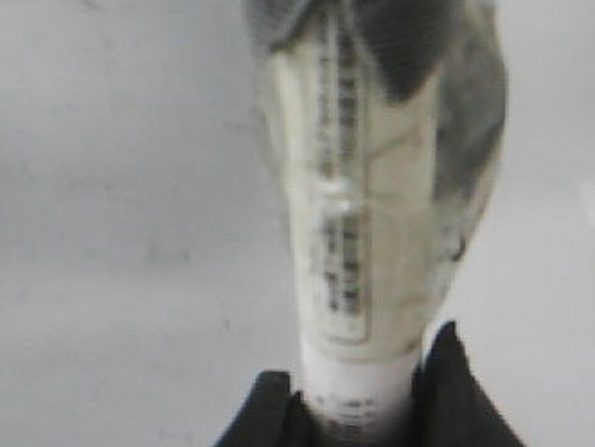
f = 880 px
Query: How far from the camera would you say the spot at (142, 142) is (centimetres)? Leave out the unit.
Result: 14.3
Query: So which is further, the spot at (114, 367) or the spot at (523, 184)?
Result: spot at (114, 367)
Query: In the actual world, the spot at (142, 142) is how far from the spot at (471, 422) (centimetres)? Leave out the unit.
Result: 7.4
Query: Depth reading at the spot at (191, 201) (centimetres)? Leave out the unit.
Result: 15.1
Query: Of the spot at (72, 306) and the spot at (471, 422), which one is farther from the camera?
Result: spot at (72, 306)
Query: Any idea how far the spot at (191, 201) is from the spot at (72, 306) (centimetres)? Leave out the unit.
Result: 3.6
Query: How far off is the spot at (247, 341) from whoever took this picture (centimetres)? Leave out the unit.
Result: 17.6
